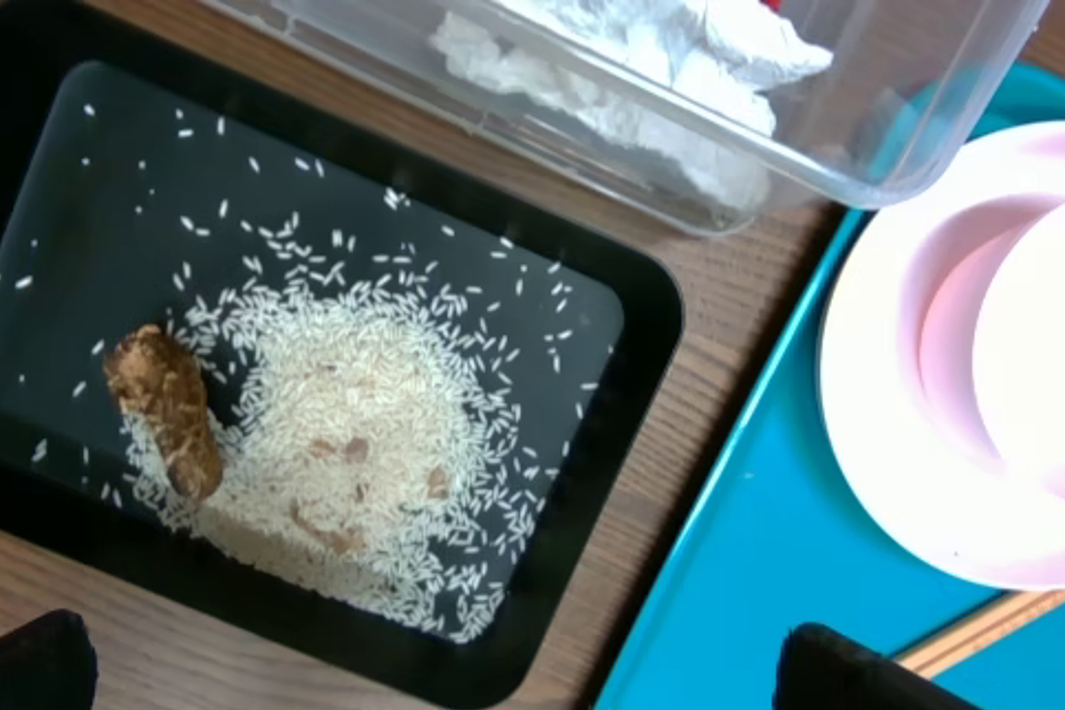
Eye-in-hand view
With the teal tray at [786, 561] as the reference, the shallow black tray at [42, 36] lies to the left in the picture.
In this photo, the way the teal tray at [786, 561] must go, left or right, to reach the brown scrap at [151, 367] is left.
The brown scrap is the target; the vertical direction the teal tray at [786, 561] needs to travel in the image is up.
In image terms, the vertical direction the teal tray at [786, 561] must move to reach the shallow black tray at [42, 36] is up.
